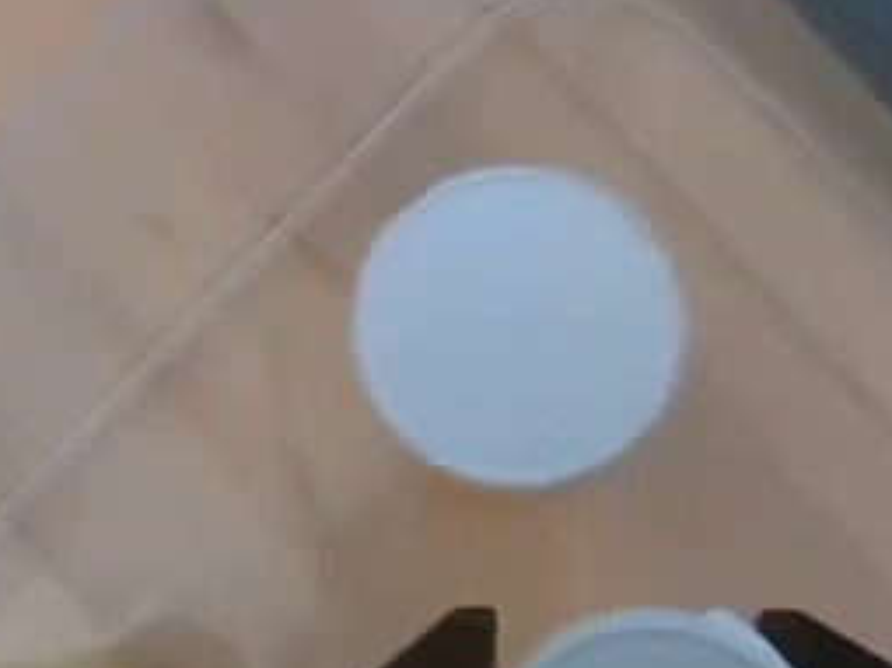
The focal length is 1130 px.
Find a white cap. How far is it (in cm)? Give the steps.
Pixel: (519, 316)
Endpoints: (355, 328), (683, 328)
Size in the image = 683 − 355 = 328 px
Physical size ≈ 2.4 cm
Depth = focal length × physical size / size in the image = 1130 × 2.4 / 328 = 8.3 cm
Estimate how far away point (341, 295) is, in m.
0.15
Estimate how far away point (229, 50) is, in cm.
15.1
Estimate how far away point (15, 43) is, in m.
0.15
